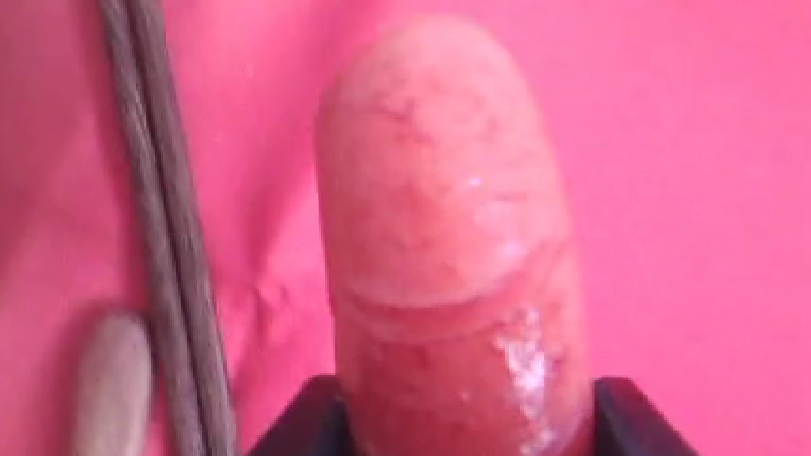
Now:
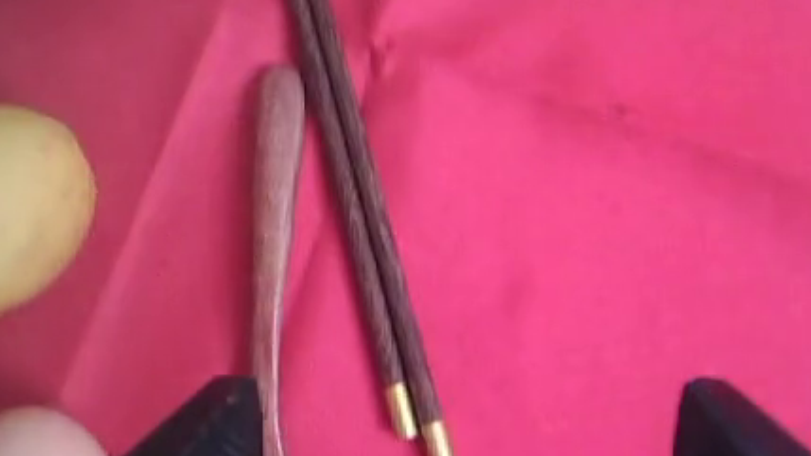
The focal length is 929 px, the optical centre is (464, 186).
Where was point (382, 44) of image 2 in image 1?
[273, 293]
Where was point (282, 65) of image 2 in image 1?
[123, 309]
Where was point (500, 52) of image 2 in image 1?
hidden
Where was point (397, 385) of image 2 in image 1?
out of view
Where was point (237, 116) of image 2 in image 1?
[45, 383]
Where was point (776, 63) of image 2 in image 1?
out of view
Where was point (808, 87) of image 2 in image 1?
out of view
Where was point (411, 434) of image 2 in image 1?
out of view
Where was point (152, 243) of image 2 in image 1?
out of view
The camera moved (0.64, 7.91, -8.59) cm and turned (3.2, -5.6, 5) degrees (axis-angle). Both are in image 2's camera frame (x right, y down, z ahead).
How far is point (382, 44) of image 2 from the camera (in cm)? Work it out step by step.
Match in image 1: (273, 293)
Lens distortion: small
Corrected for the turn = (273, 293) rotated by (-3.2, 5.6, -5) degrees = (377, 356)
Shift in y = 356 - 44 = 312 px
Pixels from centre = 356 - 186 = 170 px
Depth = (focal length × move down - pixels from centre × move ahead) / shift = (929 × 7.91 - 170 × (-8.59)) / 312 = (7348.39 - (-1460.3)) / 312 = 8808.69 / 312 = 28.2 cm
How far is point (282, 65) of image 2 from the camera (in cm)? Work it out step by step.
Match in image 1: (123, 309)
Lens distortion: small
Corrected for the turn = (123, 309) rotated by (-3.2, 5.6, -5) degrees = (234, 383)
Shift in y = 383 - 65 = 318 px
Pixels from centre = 383 - 186 = 197 px
Depth = (focal length × move down - pixels from centre × move ahead) / shift = (929 × 7.91 - 197 × (-8.59)) / 318 = (7348.39 - (-1692.23)) / 318 = 9040.62 / 318 = 28.4 cm
